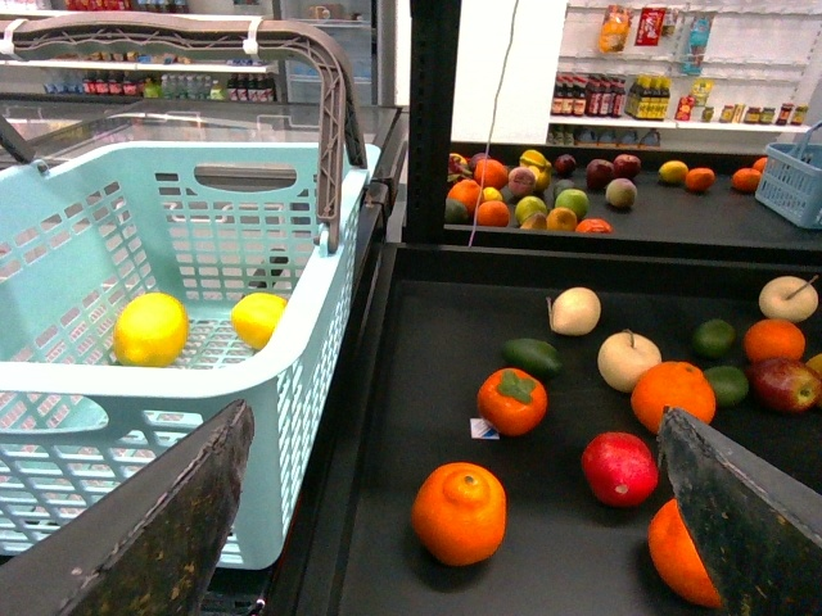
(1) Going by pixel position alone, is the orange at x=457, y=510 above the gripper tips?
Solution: No.
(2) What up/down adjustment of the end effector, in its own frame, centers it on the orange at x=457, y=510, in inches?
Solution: Down 12.2 inches.
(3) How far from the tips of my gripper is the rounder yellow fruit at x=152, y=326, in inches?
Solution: Approximately 17.3 inches.
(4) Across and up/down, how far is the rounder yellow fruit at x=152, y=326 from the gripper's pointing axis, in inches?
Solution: Left 9.6 inches and down 6.8 inches.
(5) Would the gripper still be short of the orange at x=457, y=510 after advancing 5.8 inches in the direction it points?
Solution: Yes.
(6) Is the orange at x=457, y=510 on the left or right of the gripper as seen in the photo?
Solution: Right.
